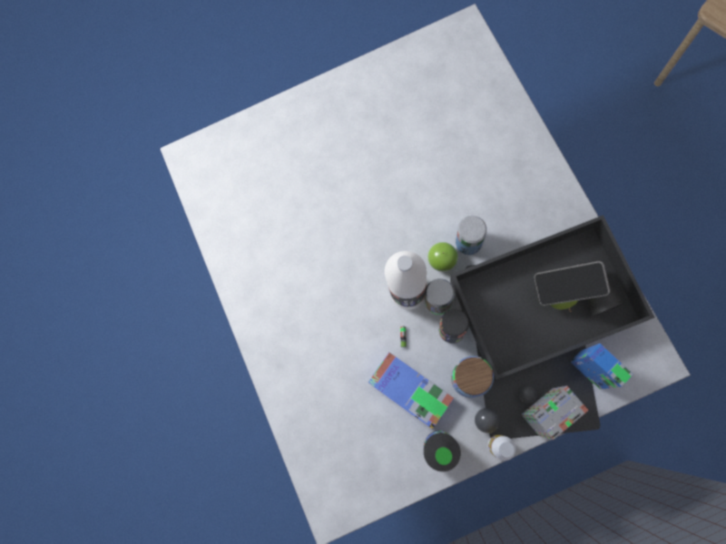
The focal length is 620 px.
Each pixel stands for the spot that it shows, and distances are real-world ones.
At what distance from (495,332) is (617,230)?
122.7 centimetres

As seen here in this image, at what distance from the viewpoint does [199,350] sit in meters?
2.51

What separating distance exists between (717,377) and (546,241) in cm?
129.8

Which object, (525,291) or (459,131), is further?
(459,131)

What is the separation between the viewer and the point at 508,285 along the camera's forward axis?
1.51 meters

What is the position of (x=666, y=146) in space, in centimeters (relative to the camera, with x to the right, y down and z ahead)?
(122.3, -50.6, 251.0)

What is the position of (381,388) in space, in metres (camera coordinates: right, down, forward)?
(0.043, 0.271, 1.448)

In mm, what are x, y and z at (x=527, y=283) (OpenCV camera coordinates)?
(398, 27, 1504)

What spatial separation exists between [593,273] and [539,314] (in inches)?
6.99

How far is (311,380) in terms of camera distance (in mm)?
1506

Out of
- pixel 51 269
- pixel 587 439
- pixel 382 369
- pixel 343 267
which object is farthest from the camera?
pixel 51 269

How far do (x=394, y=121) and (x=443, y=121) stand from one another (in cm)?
12.8

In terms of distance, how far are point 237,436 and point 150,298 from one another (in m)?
0.68

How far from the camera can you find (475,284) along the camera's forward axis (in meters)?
1.52

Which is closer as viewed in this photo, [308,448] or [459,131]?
[308,448]

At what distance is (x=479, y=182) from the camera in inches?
62.01

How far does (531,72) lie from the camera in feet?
8.65

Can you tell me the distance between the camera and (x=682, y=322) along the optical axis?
2354 mm

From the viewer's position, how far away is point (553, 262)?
150.9cm

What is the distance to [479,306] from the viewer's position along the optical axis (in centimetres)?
150.3

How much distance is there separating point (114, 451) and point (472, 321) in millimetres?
1708

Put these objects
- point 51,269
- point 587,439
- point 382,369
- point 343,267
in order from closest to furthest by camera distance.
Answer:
point 382,369 → point 343,267 → point 587,439 → point 51,269

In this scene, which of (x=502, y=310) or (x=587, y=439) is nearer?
(x=502, y=310)
